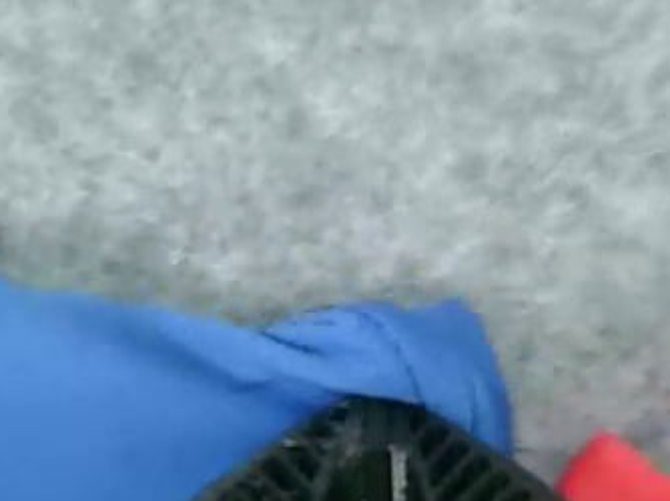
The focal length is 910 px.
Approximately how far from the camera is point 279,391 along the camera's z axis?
12.5 cm

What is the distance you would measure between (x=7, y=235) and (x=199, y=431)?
3.6 cm

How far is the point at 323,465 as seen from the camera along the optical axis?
0.378ft

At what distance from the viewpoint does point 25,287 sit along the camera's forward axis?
0.126 m

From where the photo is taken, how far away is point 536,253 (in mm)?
127

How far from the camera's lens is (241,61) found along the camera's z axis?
123mm

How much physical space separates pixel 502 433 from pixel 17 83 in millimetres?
79

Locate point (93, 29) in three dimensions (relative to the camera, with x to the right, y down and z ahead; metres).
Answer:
(-0.030, -0.028, 0.123)

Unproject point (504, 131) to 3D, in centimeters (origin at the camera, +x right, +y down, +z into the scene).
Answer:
(2.3, -1.6, 12.4)

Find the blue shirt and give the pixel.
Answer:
(37, 453)

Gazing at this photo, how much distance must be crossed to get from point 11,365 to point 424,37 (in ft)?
0.226

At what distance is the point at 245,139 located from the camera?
0.409 feet

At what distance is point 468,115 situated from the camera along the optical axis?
12.4cm

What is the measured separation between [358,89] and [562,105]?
0.028 m

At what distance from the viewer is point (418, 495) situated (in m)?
0.112
